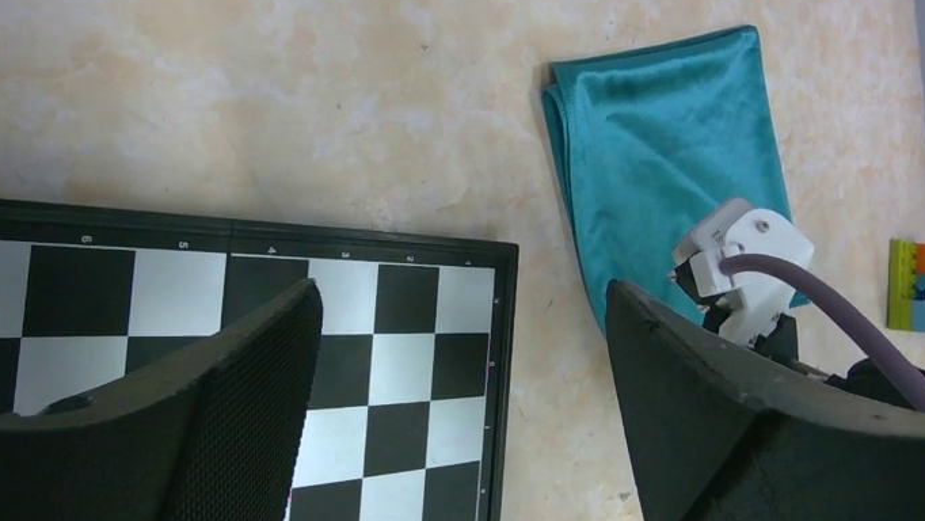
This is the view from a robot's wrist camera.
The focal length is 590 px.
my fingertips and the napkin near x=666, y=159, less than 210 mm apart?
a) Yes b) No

b

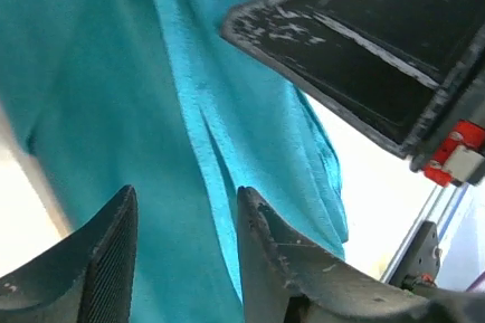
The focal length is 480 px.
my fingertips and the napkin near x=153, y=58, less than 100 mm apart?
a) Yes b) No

a

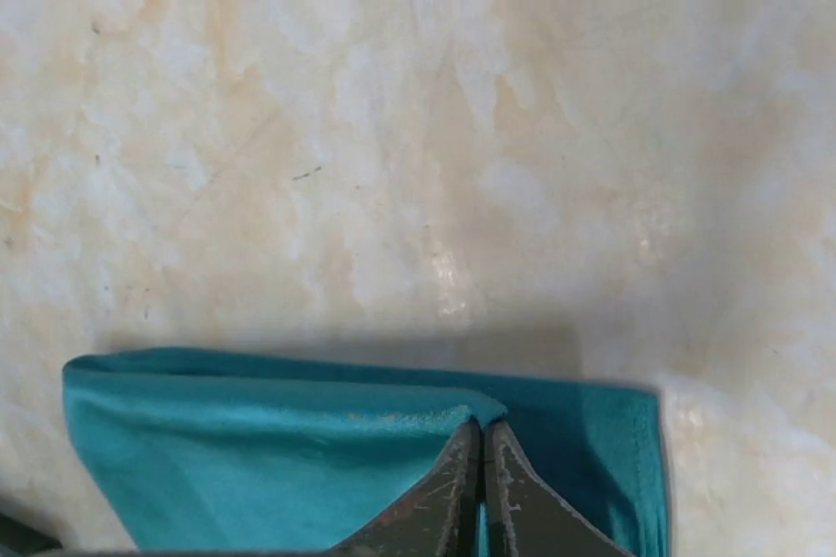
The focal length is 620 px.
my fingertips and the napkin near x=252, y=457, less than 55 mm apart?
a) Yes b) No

b

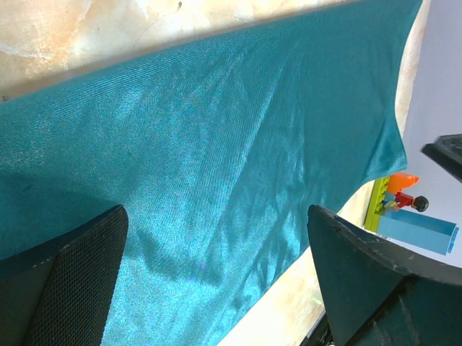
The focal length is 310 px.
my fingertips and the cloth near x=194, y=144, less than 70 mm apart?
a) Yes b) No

a

